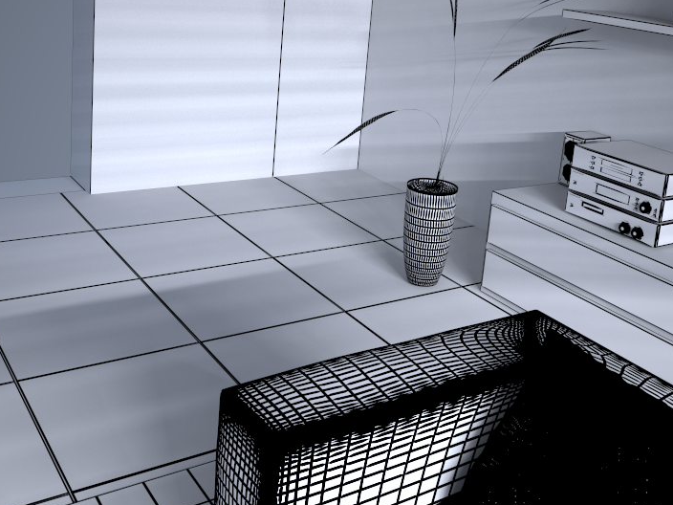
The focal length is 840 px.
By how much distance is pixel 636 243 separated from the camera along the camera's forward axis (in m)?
3.01

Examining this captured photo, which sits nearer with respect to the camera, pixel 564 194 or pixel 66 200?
pixel 564 194

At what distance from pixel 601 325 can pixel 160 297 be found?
1671 mm

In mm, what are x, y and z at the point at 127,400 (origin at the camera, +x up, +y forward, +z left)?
(-437, 2698, 629)

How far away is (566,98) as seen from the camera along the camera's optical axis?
3.79m

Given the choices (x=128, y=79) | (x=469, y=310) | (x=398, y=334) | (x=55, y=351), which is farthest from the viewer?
(x=128, y=79)

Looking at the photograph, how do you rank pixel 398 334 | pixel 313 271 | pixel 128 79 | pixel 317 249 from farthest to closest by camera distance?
pixel 128 79 → pixel 317 249 → pixel 313 271 → pixel 398 334

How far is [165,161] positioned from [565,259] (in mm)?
2365

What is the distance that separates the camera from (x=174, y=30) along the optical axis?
14.4 ft

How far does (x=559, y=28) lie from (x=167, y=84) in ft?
6.80

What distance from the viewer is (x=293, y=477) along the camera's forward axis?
1.61 metres

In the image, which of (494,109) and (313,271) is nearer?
(313,271)

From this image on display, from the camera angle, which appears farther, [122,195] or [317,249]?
[122,195]

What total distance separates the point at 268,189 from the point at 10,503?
108 inches

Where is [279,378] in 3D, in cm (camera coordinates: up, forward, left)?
(-25, 177, 11)

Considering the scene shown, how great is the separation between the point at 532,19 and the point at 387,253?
1.32 metres

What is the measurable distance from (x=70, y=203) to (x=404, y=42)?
79.3 inches

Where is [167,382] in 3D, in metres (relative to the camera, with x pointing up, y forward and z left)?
(-0.40, 2.81, 0.53)

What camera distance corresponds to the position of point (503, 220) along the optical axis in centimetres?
344

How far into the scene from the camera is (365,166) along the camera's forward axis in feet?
17.3

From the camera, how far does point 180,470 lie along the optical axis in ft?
7.88

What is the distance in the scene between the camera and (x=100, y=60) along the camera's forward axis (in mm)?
4246

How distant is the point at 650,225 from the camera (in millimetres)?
2950
